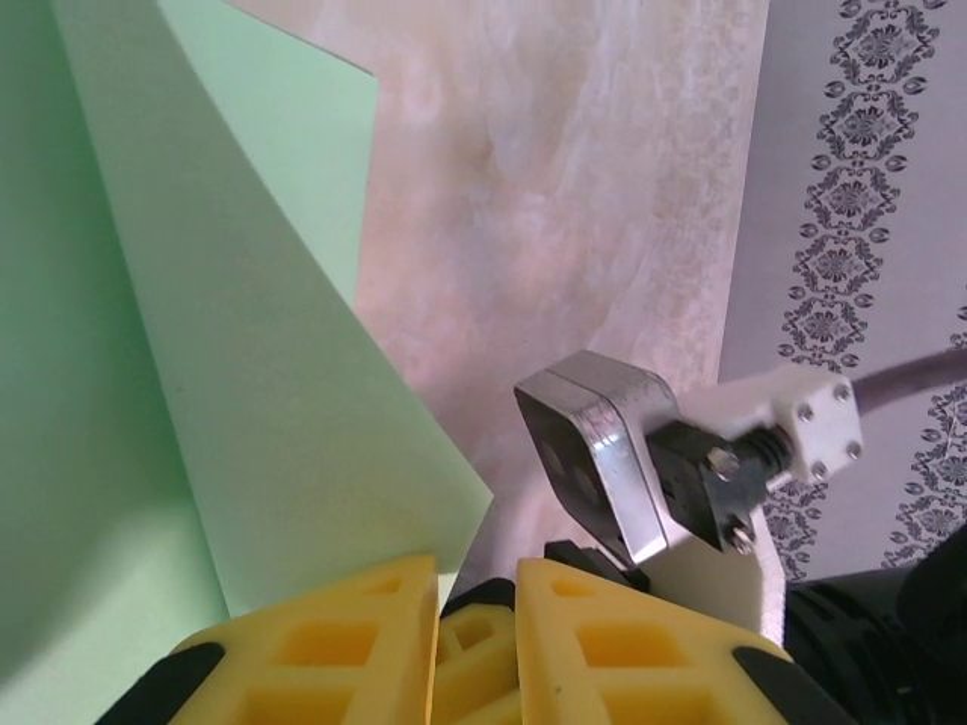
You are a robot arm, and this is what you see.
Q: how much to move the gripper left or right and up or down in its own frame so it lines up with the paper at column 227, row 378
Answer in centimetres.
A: To center the paper at column 227, row 378 on the tool axis, the gripper moves 3.6 centimetres to the left and 3.3 centimetres up.
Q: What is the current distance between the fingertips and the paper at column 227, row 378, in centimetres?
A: The paper at column 227, row 378 sits 5.0 centimetres from the gripper's fingertips.
